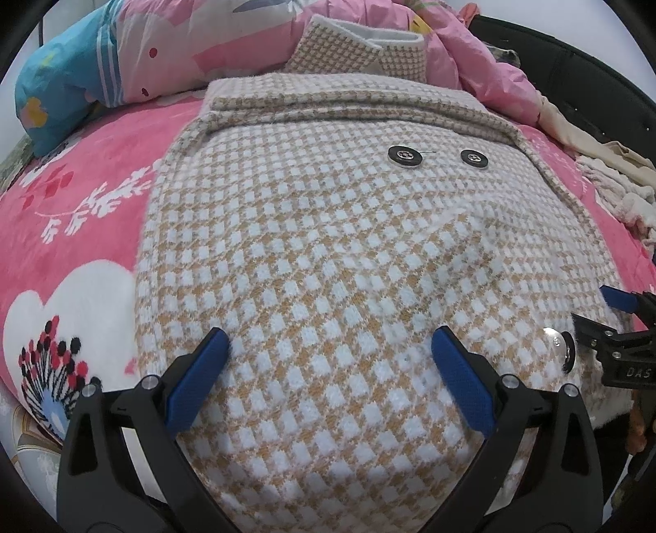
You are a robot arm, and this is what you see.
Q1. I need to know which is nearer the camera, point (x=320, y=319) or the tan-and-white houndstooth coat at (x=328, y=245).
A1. point (x=320, y=319)

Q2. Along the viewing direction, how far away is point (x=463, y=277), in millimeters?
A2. 116 mm

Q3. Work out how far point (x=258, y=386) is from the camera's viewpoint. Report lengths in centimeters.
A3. 8.7 cm

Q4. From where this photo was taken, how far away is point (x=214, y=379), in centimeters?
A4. 8.4 cm

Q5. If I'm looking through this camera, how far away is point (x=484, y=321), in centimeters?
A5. 10.4 cm

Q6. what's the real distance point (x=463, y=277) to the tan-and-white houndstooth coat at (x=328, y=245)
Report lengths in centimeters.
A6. 7.3 cm

